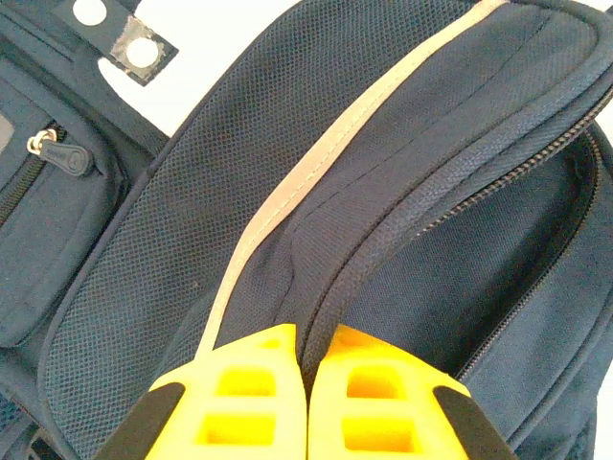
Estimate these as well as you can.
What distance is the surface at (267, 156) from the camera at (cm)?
16 centimeters
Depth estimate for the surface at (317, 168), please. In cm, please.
14 centimeters
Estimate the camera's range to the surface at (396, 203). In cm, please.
8 centimeters
